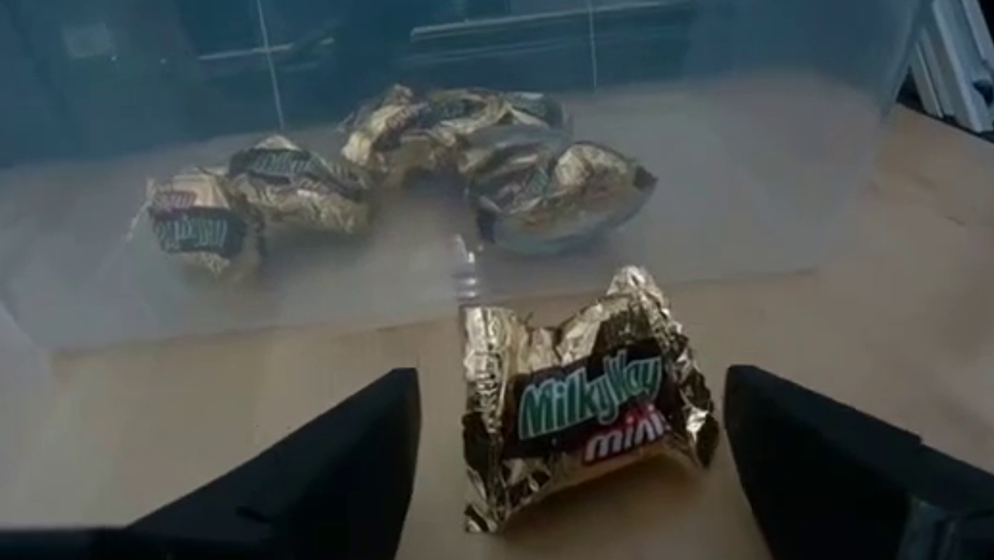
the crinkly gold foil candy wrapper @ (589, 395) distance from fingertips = 0.009 metres.
